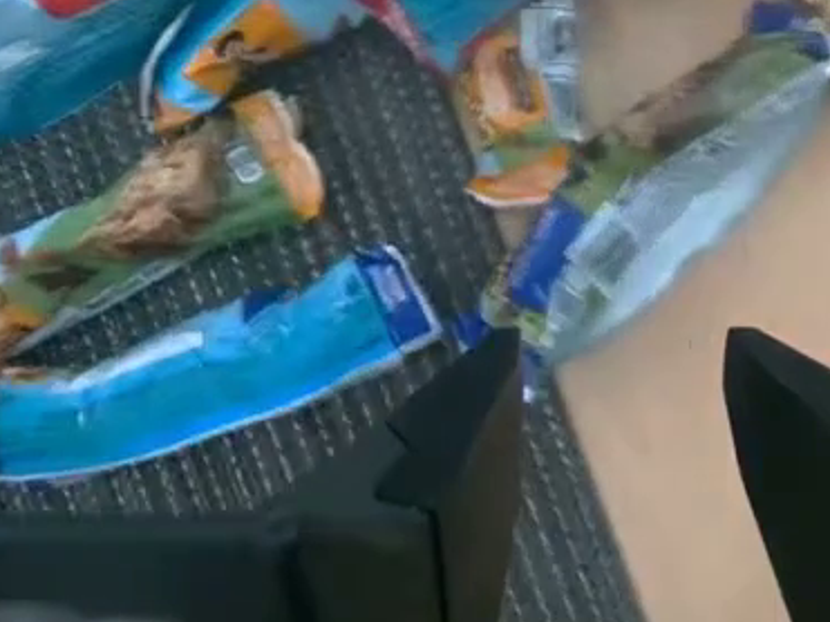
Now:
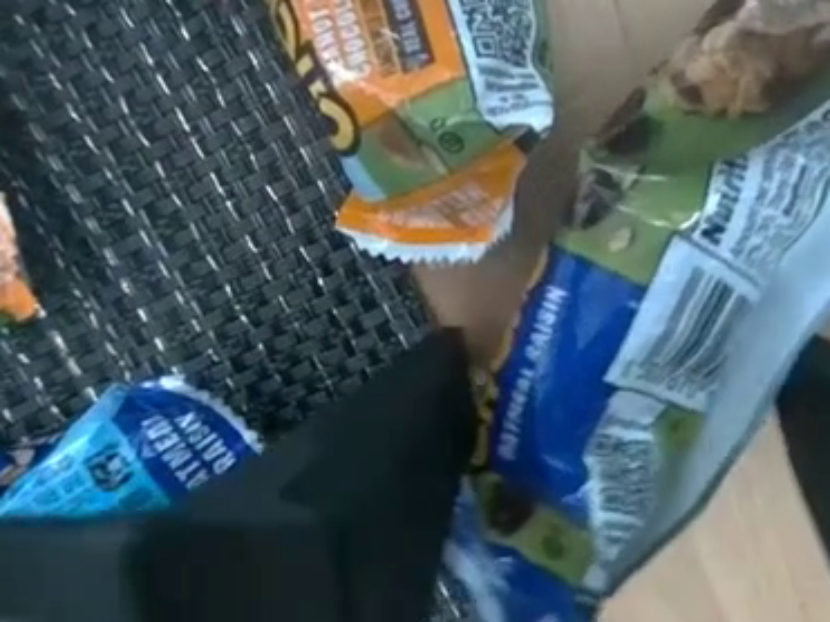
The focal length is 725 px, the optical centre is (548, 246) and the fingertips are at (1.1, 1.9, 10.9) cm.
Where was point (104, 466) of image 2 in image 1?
[348, 284]
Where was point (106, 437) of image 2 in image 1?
[350, 270]
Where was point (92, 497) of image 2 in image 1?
[340, 298]
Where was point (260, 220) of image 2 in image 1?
[424, 189]
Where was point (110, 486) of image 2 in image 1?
[350, 294]
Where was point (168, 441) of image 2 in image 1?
[377, 278]
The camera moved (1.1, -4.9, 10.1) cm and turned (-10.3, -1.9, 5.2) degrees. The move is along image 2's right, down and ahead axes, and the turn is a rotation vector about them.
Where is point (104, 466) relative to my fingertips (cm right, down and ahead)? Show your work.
Same point in image 1: (348, 284)
Lens distortion: small
Without the rotation = (348, 284) rotated by (10.3, 1.9, -5.2) degrees = (371, 170)
Disparity in y = 170 - 466 = -296 px
Pixels from centre = 170 - 246 = -76 px
Depth = (focal length * move down - pixels from centre * move ahead) / disparity = (725 * (-4.9) - (-76) * 10.1) / (-296) = (-3552.5 - (-767.6)) / (-296) = -2784.9 / (-296) = 9.4 cm
Right of the camera = (x - centre x) * depth / focal length = (104 - 548) * 9.4 / 725 = -5.8 cm
Down from the camera = (y - centre y) * depth / focal length = (466 - 246) * 9.4 / 725 = 2.9 cm
Offset = (right, down, depth) - fingertips = (-5.8, 2.9, 9.4) - (1.1, 1.9, 10.9) = (-6.9, 1.0, -1.5) cm
Would closing now pinch that exact spot? no
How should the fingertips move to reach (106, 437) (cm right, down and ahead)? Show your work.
Same point in image 1: (350, 270)
Lens distortion: small
Without the rotation = (350, 270) rotated by (10.3, 1.9, -5.2) degrees = (371, 156)
Disparity in y = 156 - 437 = -281 px
Pixels from centre = 156 - 246 = -90 px
Depth = (focal length * move down - pixels from centre * move ahead) / disparity = (725 * (-4.9) - (-90) * 10.1) / (-281) = (-3552.5 - (-909)) / (-281) = -2643.5 / (-281) = 9.4 cm
Right of the camera = (x - centre x) * depth / focal length = (106 - 548) * 9.4 / 725 = -5.7 cm
Down from the camera = (y - centre y) * depth / focal length = (437 - 246) * 9.4 / 725 = 2.5 cm
Offset = (right, down, depth) - fingertips = (-5.7, 2.5, 9.4) - (1.1, 1.9, 10.9) = (-6.8, 0.6, -1.5) cm
Would closing now pinch that exact spot? no
